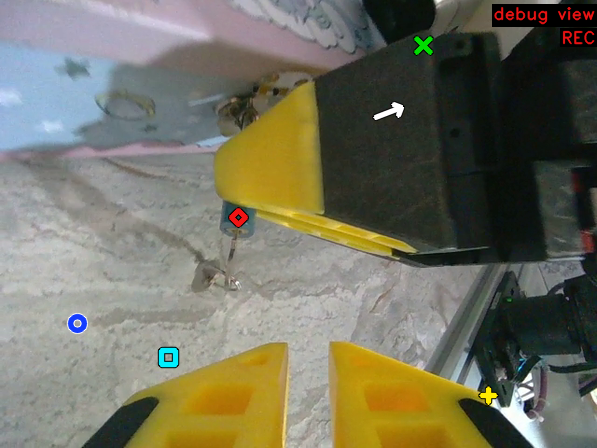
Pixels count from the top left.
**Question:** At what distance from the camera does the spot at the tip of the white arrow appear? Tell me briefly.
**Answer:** Looks like 0.076 m.

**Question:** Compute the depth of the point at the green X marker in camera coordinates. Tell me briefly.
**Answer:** Estimated at 0.071 m.

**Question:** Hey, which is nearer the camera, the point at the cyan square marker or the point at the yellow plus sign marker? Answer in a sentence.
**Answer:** The point at the cyan square marker is closer.

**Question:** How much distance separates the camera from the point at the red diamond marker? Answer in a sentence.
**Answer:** That's 0.114 m.

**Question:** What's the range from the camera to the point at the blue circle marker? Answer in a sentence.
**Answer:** The point at the blue circle marker sits about 0.114 m away.

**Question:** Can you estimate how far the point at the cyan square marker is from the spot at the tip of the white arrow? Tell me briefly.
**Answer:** ~0.114 m

